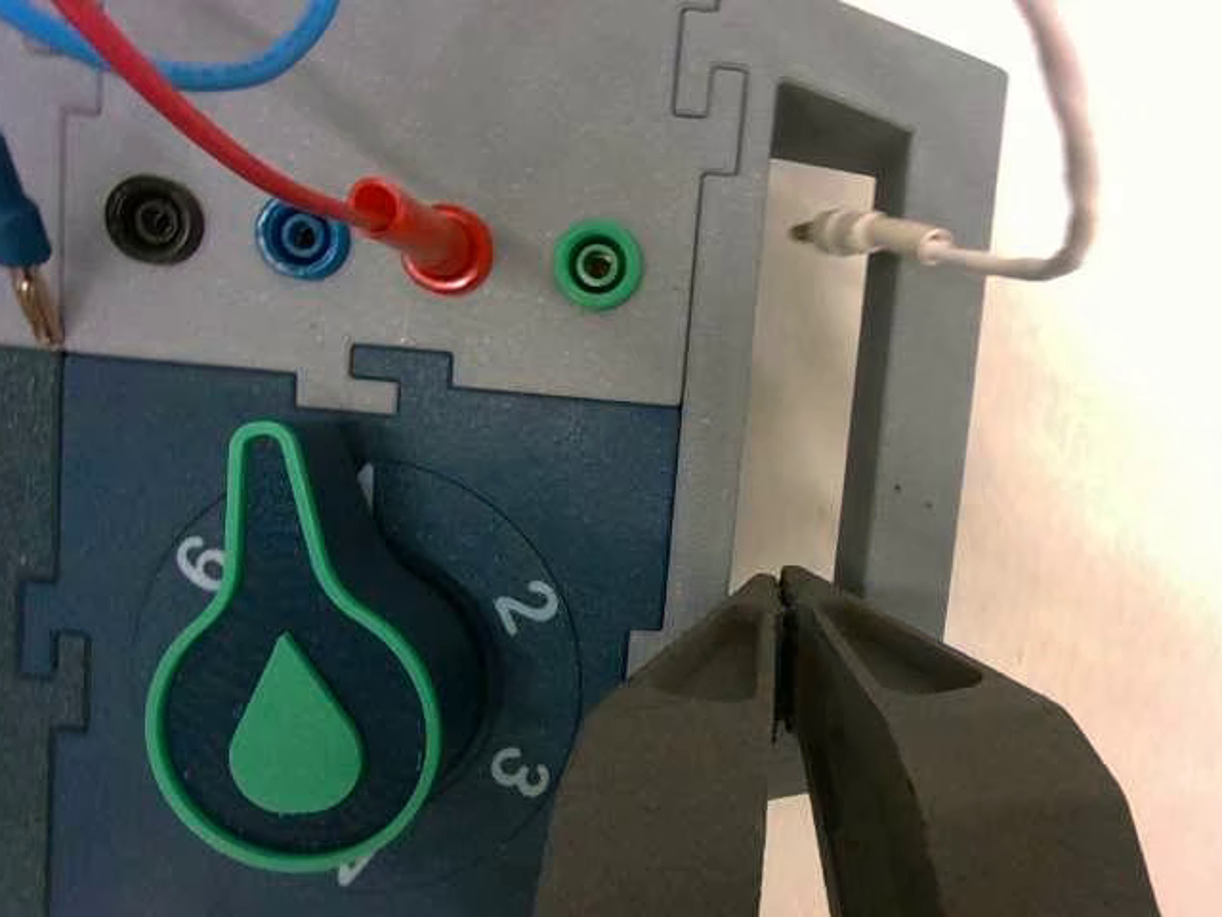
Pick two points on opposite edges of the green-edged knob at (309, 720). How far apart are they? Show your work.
Physical size ≈ 4.7 cm
Endpoints: (261, 866), (374, 525)
Size in the image = √((374 − 261)² + (866 − 525)²) = 359 px
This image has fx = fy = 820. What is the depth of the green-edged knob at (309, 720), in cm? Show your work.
Distance from the camera = focal length × physical size ÷ size in the image = 820 × 4.7 ÷ 359 = 10.7 cm
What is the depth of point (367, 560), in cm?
11.2
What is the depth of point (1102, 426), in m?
0.216
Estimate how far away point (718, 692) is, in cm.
8.9
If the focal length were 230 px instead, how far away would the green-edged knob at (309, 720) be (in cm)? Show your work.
Distance from the camera = focal length × physical size ÷ size in the image = 230 × 4.7 ÷ 359 = 3.0 cm
